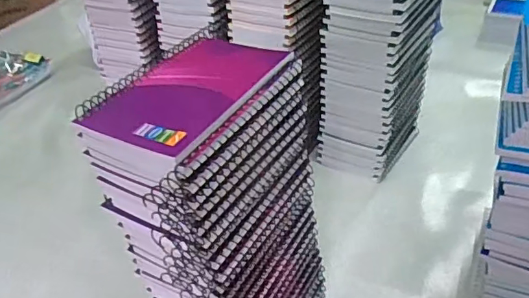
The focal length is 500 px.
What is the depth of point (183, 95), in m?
0.322
